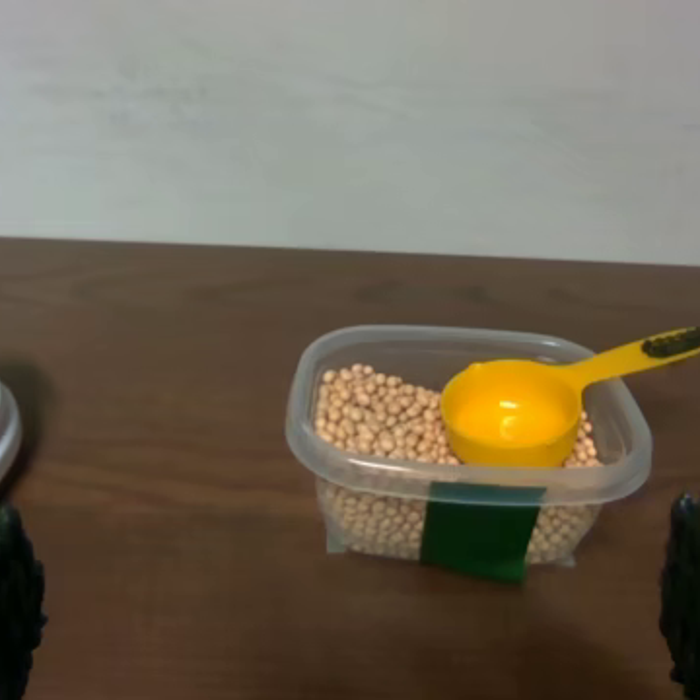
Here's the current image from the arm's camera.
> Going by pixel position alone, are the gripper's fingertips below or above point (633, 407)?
In the frame, the gripper's fingertips are below point (633, 407).
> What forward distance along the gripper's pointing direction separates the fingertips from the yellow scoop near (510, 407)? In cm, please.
Still 18.7 cm.
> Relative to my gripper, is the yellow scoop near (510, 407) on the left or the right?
Right, no doubt.
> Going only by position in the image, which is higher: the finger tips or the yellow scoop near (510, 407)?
In the image, the yellow scoop near (510, 407) appears higher than the finger tips.
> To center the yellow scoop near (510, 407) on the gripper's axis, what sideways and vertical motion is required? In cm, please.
Move the gripper 8.0 cm right and 7.8 cm down.
